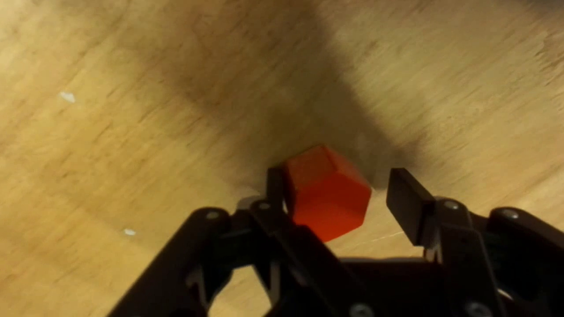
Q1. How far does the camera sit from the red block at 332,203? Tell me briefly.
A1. That's 13.8 cm.

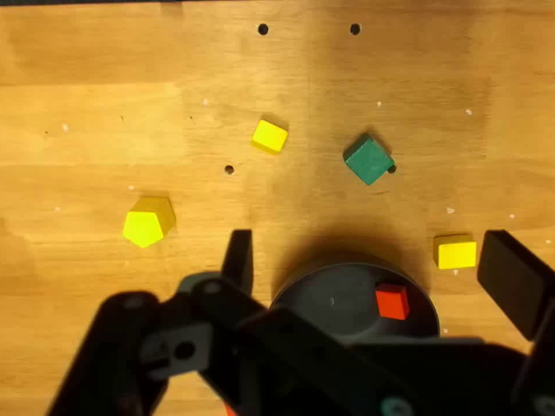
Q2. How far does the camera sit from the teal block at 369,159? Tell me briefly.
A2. That's 38.2 cm.

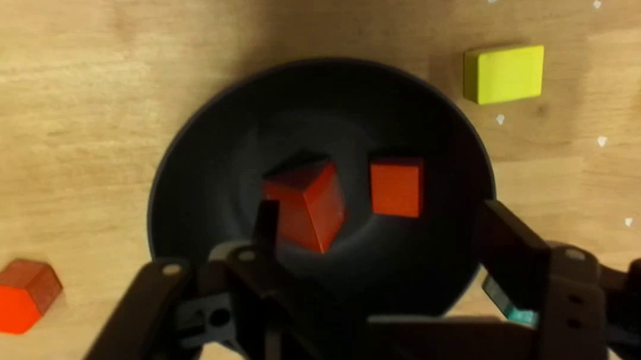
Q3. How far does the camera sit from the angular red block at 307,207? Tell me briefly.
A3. That's 23.0 cm.

